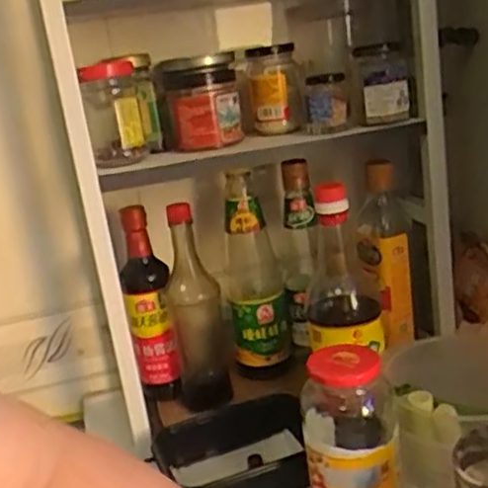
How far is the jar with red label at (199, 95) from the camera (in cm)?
80.9
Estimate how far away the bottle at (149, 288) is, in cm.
83.8
